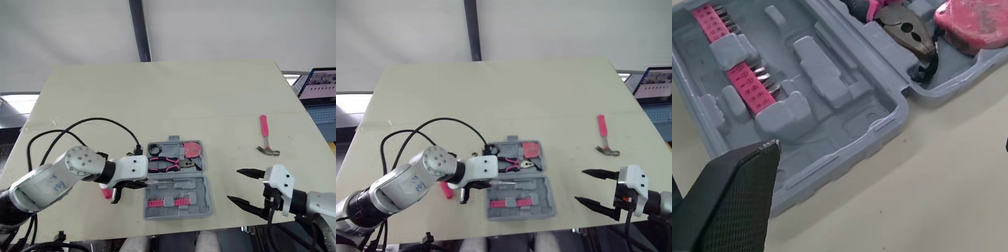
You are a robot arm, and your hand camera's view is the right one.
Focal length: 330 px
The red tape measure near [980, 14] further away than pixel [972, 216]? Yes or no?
Yes.

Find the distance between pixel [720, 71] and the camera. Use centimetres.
The camera is 25.6cm from pixel [720, 71].

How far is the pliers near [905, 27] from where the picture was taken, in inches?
Looks like 9.7in.

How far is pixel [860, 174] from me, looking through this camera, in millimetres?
Somewhere near 212mm.

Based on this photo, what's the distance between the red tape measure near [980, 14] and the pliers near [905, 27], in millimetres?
Just about 54mm.

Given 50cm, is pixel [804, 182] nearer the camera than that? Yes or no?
Yes.

